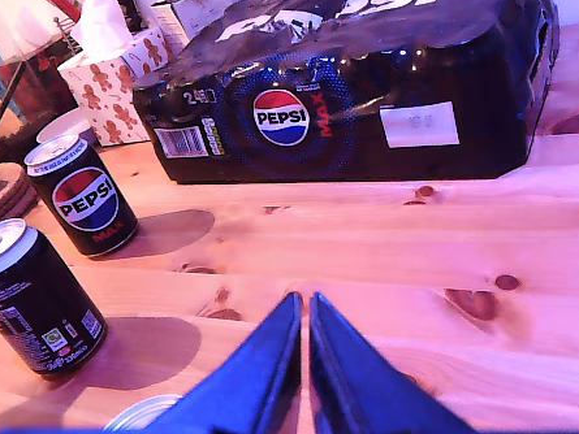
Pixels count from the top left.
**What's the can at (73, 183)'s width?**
~6.3 centimeters.

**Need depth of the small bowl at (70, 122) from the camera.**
~91.5 centimeters.

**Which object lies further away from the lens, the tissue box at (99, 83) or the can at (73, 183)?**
The tissue box.

